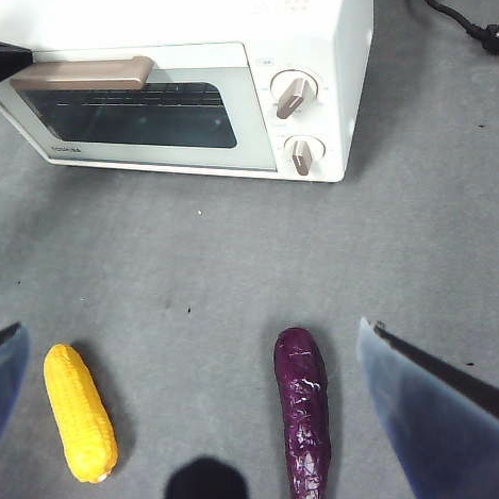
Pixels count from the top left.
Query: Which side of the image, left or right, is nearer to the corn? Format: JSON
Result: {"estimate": "left"}
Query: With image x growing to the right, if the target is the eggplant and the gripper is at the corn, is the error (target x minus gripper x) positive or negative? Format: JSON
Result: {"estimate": "positive"}
